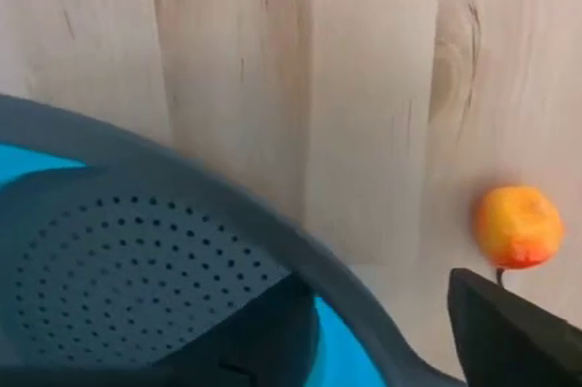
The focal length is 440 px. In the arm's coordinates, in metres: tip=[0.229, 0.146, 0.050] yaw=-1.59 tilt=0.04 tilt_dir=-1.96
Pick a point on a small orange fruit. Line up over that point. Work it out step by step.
Small orange fruit: pixel (516, 217)
Going straight down, the gripper lands at: (373, 198)
Offset right in the image ≈ 0.049 m
Offset up in the image ≈ -0.001 m
Image right, in the arm's axes = (cos(yaw), sin(yaw)) = (cos(-1.59), sin(-1.59)) = (-0.019, -1.000)
Image up, in the arm's axes = (-sin(yaw), cos(yaw)) = (1.000, -0.019)
Move = offset right * image right + offset up * image up = 0.049 * (-0.019, -1.000) + (-0.001) * (1.000, -0.019) = (-0.002, -0.049) m
New position = tip + move = (0.229, 0.146) + (-0.002, -0.049) = (0.227, 0.097) m
Distance to move = sqrt((-0.002)^2 + (-0.049)^2) = 0.049 m
Lined up before moving (within 0.02 m)? 0.049 >= 0.02, so no
